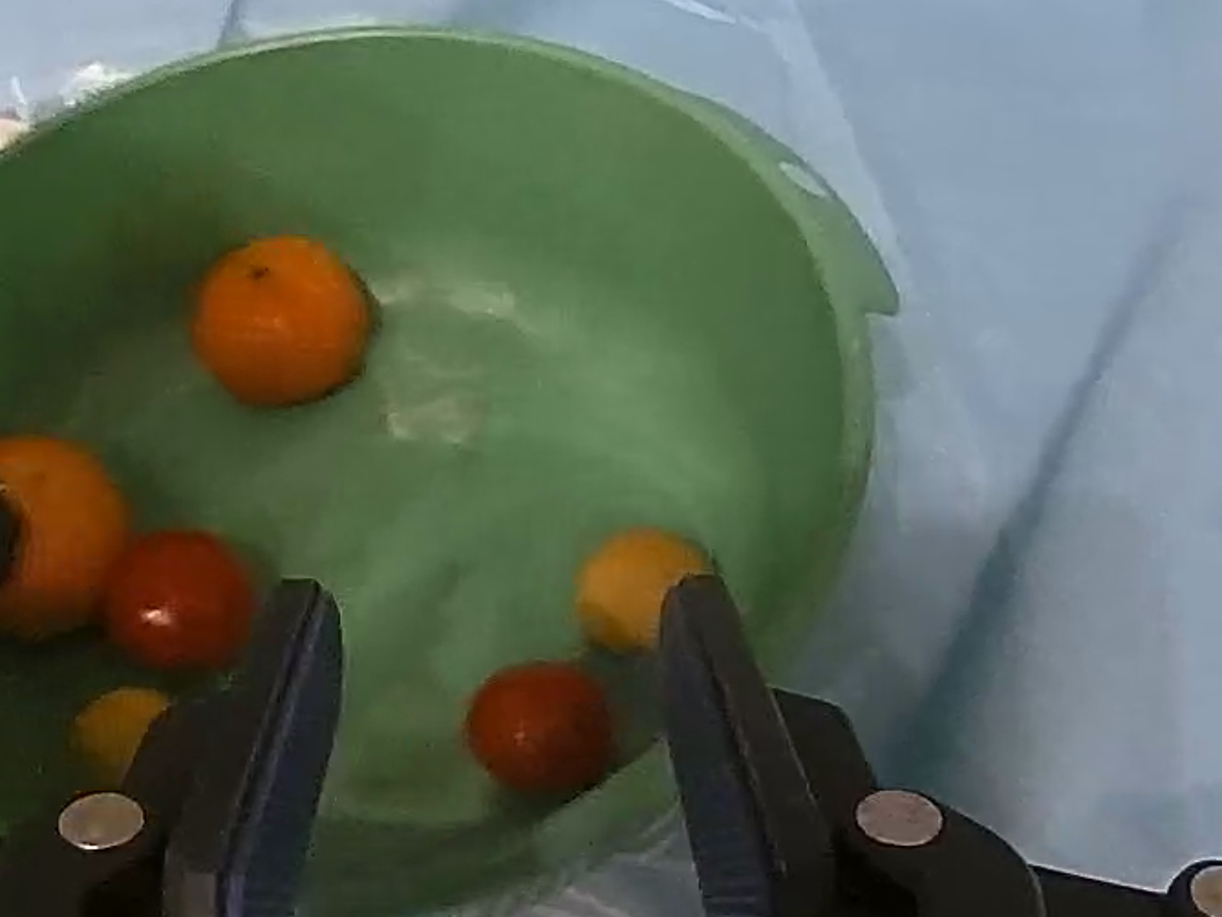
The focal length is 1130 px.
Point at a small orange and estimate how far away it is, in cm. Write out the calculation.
Pixel: (286, 313)
Opposite edges: (192, 322), (372, 322)
Apparent span = 372 - 192 = 180 px
Real span ≈ 4.4 cm
Distance = focal length · real span / apparent span = 1130 · 4.4 / 180 = 27.6 cm
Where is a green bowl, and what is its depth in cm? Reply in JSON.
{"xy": [630, 313], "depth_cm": 26.1}
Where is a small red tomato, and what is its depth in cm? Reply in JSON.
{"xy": [172, 603], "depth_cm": 21.9}
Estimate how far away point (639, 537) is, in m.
0.23
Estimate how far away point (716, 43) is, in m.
0.39
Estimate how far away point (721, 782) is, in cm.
9.0
